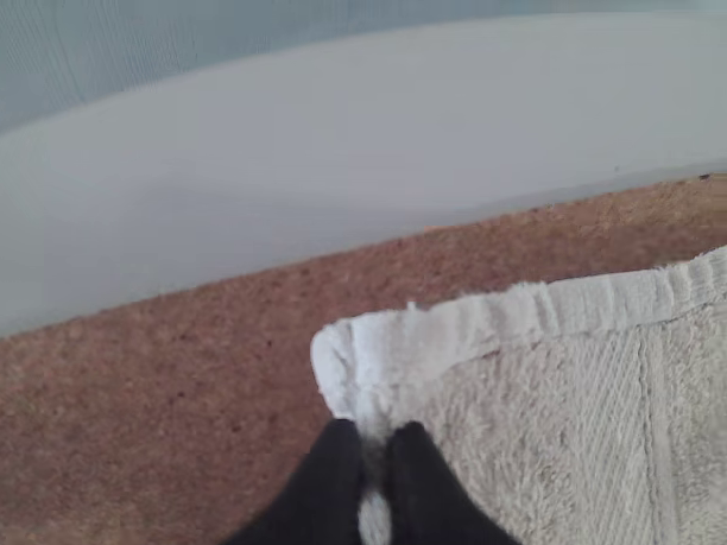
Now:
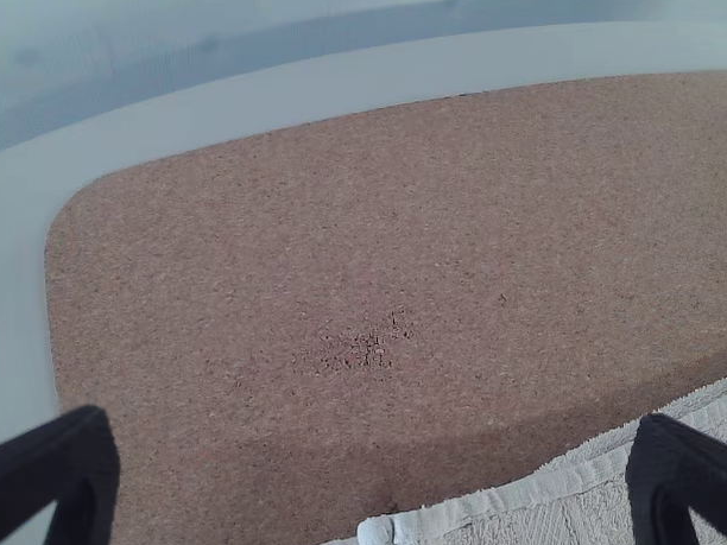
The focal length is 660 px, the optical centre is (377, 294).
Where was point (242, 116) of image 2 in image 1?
[233, 204]
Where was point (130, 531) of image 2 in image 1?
out of view
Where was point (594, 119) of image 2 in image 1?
out of view
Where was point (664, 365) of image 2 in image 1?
out of view
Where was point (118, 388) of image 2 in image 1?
out of view
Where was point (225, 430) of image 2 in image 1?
out of view
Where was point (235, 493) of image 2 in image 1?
out of view
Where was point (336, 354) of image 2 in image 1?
out of view
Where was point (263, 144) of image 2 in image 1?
[287, 303]
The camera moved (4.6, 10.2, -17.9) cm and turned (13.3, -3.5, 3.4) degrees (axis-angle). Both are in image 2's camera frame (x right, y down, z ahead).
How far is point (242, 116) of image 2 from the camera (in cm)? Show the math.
In image 1: (233, 204)
Lens distortion: too large to triangulate
Depth by eye ≈ 31.1 cm
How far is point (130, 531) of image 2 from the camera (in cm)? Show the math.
In image 1: out of view, so can't triangulate
Depth by eye ≈ 21.9 cm
